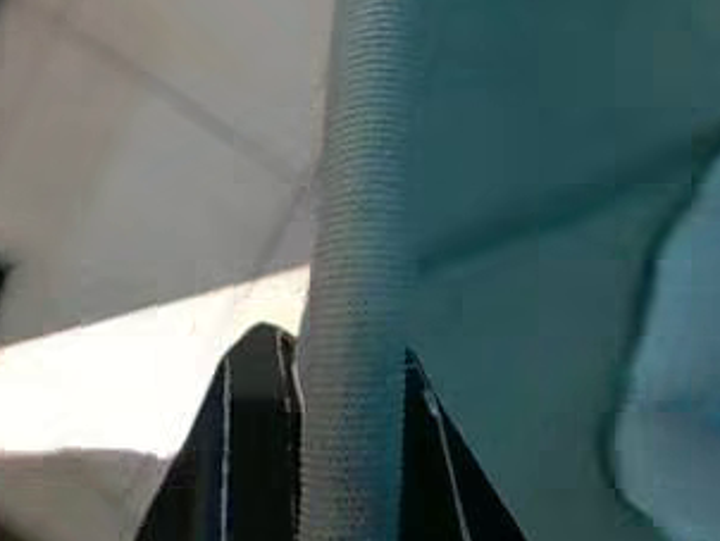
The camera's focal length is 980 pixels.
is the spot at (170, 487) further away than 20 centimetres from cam no
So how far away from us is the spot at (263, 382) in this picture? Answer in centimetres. 8.4 centimetres
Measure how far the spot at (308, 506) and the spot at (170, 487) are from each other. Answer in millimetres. 13 millimetres
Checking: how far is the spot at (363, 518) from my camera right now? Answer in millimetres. 74 millimetres
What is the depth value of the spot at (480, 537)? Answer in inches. 3.0 inches
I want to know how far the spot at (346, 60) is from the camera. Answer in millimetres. 87 millimetres
